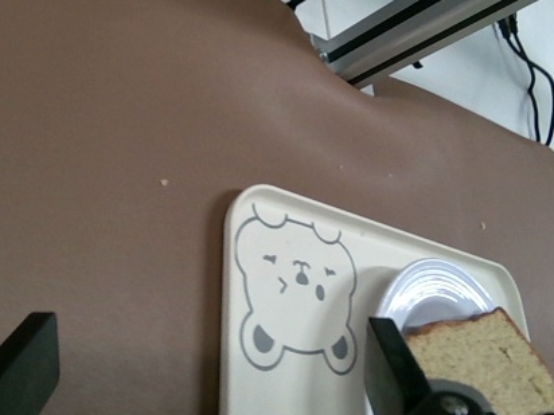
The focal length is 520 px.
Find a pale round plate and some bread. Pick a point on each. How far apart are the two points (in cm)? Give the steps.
Pale round plate: pixel (432, 290), depth ≈ 39.5 cm
Bread: pixel (486, 353), depth ≈ 37.2 cm
Offset across the image ≈ 5.0 cm
Depth offset = 39.5 - 37.2 = 2.3 cm
Total distance = √(offset across the image² + depth offset²) = √(5.0² + 2.3²) = 5.5 cm
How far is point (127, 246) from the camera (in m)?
0.28
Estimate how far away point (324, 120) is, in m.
0.43
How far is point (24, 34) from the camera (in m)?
0.28
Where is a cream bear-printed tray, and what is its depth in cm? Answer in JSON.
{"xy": [312, 266], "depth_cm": 36.1}
